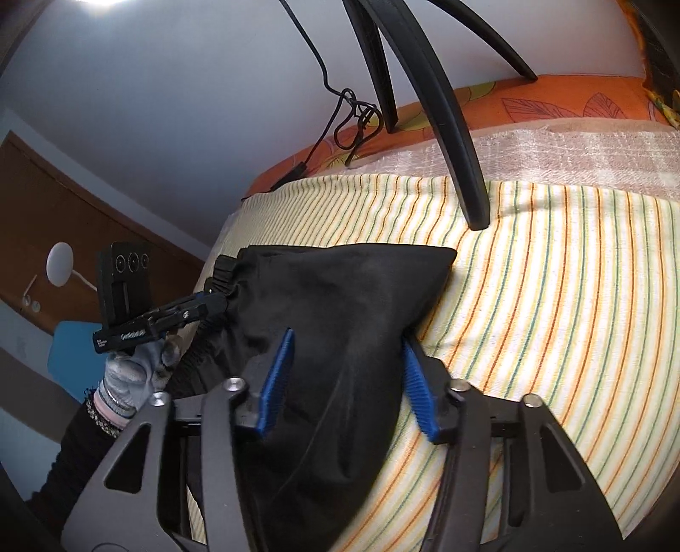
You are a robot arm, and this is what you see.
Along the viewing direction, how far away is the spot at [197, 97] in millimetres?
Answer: 293 mm
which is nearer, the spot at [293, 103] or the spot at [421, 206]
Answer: The spot at [421, 206]
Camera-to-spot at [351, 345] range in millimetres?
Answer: 123 mm
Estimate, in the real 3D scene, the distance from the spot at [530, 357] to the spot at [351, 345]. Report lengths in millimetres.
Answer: 82 mm
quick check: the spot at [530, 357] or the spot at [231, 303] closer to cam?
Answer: The spot at [530, 357]
